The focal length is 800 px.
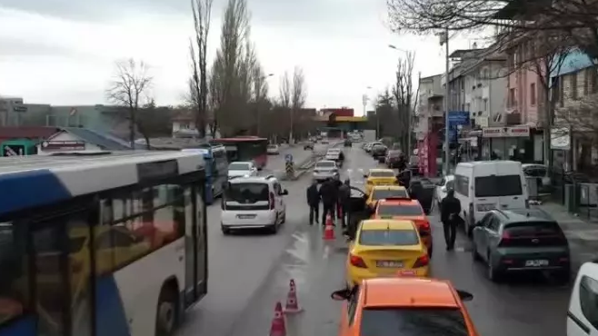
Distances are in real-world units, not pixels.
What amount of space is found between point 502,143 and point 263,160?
1878 centimetres

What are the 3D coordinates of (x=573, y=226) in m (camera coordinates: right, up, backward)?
(9.34, -2.02, -26.79)

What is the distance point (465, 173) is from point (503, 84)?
36.0 m

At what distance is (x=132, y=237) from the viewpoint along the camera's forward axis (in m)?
9.59

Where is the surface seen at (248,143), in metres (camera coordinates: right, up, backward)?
(-3.80, 1.87, -62.02)

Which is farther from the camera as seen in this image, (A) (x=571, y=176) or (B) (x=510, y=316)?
(A) (x=571, y=176)

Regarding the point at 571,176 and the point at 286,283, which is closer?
the point at 286,283

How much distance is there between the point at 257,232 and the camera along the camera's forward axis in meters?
26.0

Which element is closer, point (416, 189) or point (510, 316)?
point (510, 316)

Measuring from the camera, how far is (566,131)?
18.6m

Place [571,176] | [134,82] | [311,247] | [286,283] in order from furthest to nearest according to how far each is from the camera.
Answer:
[134,82]
[571,176]
[311,247]
[286,283]

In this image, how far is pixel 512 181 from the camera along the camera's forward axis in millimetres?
23816

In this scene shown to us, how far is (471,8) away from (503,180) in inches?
471

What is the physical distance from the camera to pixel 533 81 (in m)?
47.3

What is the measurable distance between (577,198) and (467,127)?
2987cm

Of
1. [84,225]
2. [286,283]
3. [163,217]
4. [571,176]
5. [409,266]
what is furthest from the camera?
[571,176]

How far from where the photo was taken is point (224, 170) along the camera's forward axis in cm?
4518

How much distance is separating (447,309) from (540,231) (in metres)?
8.81

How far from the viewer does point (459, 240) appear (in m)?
24.2

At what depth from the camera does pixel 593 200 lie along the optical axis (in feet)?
99.3

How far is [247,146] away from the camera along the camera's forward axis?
203 ft

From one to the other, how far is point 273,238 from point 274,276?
23.7ft

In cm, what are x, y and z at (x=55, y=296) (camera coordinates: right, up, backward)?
(-215, -114, -747)
